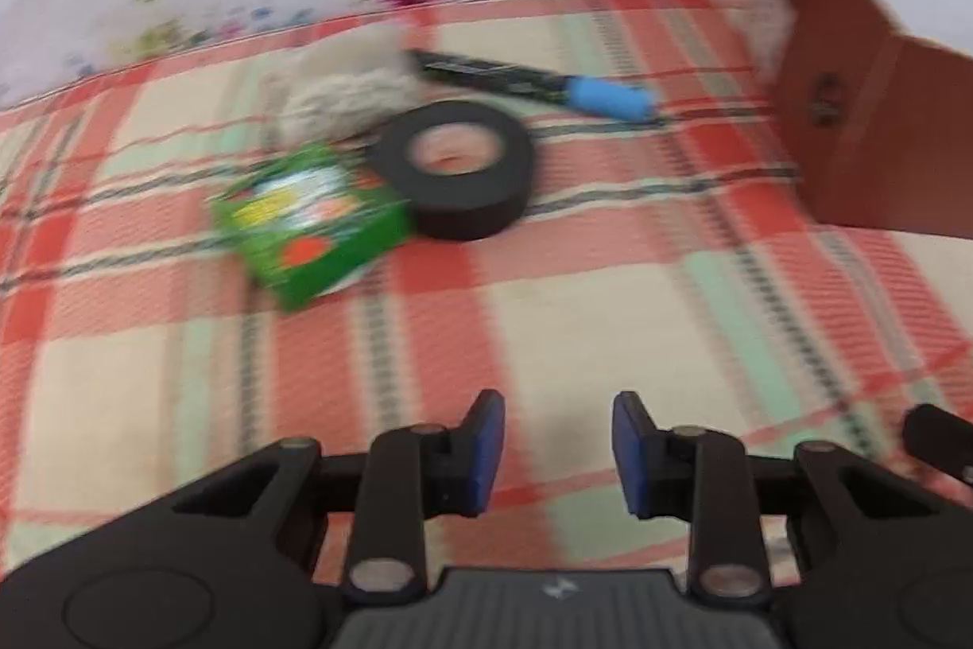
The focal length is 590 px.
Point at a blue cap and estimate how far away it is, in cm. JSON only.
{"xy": [603, 98], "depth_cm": 28.8}
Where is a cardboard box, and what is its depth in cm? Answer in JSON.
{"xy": [943, 94], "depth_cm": 18.8}
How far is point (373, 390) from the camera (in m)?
0.185
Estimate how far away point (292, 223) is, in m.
0.208
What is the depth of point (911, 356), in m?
0.207
